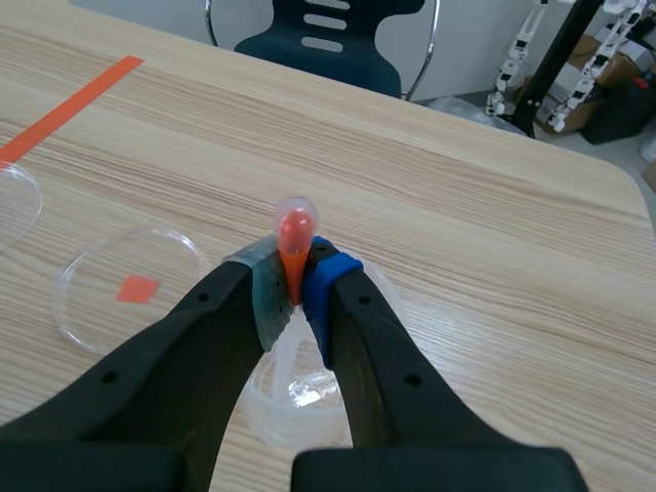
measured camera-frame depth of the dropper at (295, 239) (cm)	10.9
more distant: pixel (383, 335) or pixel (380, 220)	pixel (380, 220)
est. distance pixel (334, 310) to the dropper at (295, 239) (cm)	2.4
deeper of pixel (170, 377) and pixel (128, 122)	pixel (128, 122)
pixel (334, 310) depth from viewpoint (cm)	9.6
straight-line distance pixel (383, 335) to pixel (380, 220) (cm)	25.5
